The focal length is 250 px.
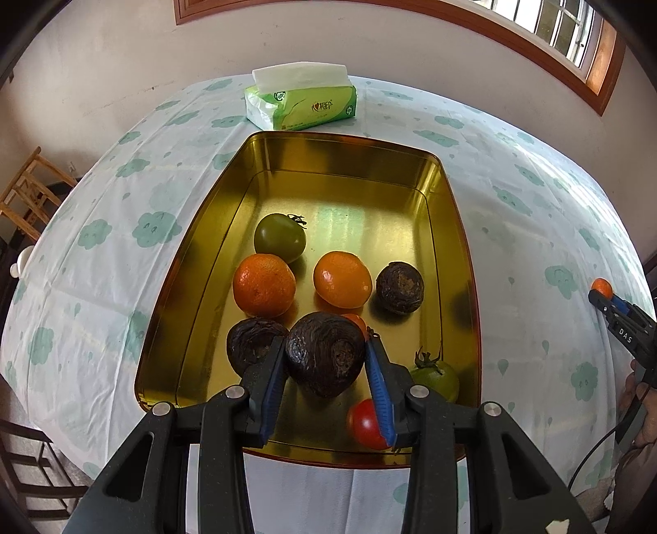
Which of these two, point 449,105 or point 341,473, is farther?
point 449,105

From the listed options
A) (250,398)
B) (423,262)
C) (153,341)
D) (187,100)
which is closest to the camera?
(250,398)

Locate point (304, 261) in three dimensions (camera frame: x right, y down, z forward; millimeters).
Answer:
(-17, -14, 191)

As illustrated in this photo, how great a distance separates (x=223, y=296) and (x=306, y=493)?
14.7 centimetres

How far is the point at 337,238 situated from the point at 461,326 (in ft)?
0.382

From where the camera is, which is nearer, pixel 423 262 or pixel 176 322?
pixel 176 322

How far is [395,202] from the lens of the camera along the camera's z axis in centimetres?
22.8

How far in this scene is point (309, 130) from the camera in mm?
294

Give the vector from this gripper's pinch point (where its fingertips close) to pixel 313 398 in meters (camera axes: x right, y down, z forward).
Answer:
(-0.008, 0.038, 0.013)

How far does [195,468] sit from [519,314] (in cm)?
28.1

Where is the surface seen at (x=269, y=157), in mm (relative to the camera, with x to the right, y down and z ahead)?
(-56, -119, 223)

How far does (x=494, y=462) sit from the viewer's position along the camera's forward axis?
1.62 inches

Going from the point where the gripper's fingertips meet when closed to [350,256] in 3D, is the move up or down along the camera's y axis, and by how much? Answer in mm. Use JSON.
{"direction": "up", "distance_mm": 49}

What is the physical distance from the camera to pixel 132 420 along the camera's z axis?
120mm

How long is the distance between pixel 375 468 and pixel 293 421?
0.214 ft

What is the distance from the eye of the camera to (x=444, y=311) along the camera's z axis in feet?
0.553

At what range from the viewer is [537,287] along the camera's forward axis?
19.3cm

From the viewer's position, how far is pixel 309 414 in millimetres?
138

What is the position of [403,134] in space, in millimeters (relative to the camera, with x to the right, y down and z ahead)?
(107, -203, 303)

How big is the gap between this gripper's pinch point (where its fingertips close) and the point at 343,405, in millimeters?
46

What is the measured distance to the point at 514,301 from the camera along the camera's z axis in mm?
184

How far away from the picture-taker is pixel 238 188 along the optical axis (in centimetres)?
20.2

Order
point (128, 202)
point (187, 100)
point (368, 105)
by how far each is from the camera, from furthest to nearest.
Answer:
point (187, 100) → point (368, 105) → point (128, 202)

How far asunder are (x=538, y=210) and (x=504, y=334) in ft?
0.740

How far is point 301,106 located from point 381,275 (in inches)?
9.39

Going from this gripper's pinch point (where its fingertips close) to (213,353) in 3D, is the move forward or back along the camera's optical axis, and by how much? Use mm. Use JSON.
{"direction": "forward", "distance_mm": 22}

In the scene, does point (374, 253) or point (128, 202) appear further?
point (128, 202)
